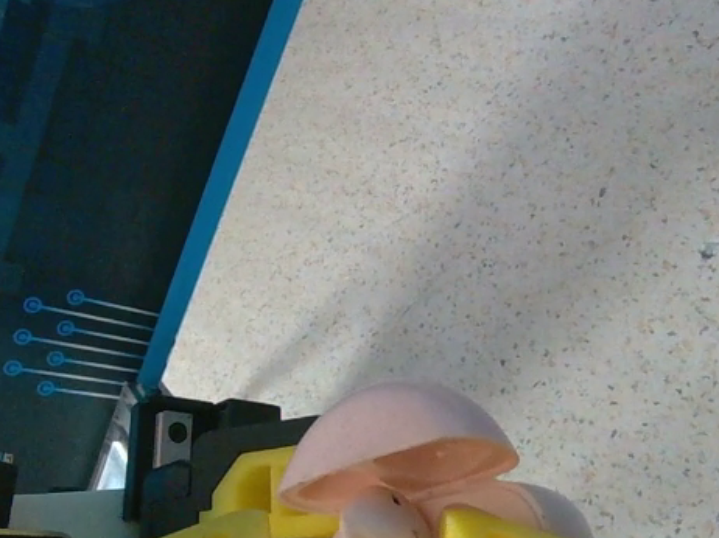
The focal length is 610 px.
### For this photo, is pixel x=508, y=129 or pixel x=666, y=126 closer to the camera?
pixel x=666, y=126

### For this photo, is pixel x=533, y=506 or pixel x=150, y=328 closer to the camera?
pixel x=533, y=506

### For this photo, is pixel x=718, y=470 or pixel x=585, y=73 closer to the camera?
pixel x=718, y=470

